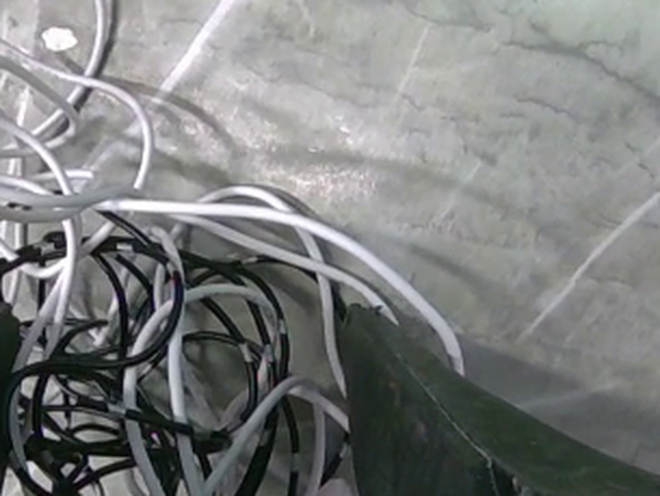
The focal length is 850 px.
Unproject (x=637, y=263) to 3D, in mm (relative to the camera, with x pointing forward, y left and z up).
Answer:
(136, -46, -2)

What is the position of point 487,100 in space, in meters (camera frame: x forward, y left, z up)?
(0.140, -0.025, 0.024)

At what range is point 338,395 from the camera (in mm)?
159

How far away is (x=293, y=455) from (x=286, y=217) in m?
0.046

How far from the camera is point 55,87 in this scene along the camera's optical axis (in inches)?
6.71

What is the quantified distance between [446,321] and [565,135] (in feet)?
0.119

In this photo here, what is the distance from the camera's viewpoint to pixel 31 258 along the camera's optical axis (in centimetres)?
16.8

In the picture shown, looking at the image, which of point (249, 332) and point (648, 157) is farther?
point (249, 332)

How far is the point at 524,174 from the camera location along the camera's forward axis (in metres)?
0.140

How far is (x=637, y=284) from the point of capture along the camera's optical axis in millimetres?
137

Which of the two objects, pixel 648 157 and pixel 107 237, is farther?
pixel 107 237

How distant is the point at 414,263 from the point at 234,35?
0.052 meters

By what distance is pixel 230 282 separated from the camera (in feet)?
0.526

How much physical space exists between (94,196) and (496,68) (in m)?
0.078

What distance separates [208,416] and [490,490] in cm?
9.7

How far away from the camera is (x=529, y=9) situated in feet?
0.442

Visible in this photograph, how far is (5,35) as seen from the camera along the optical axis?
0.173 m

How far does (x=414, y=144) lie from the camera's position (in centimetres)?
14.5

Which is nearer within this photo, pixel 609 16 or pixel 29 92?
pixel 609 16

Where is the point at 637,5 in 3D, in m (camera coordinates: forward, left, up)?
(0.129, -0.044, 0.035)
